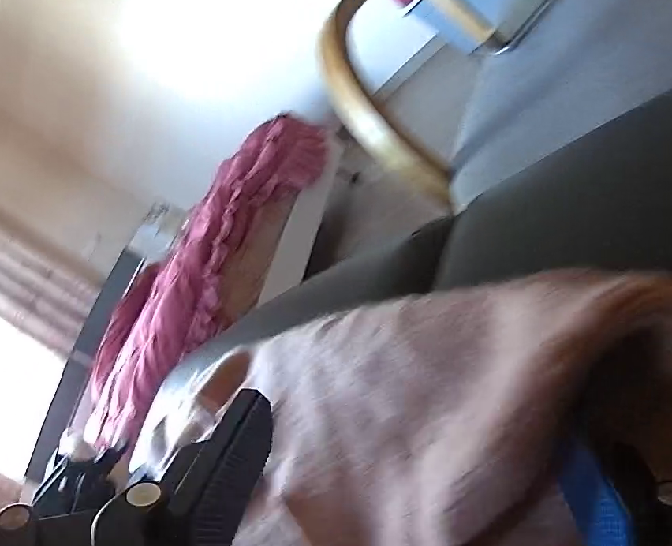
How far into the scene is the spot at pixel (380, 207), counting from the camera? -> It's roughly 190.4 cm from the lens.
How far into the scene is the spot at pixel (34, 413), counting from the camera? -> It's roughly 300.5 cm from the lens.
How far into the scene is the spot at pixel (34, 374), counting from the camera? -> It's roughly 311.3 cm from the lens.
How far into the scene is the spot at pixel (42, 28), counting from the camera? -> It's roughly 276.5 cm from the lens.
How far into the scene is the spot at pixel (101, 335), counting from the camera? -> It's roughly 331.1 cm from the lens.
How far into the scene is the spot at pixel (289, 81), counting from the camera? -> It's roughly 285.5 cm from the lens.
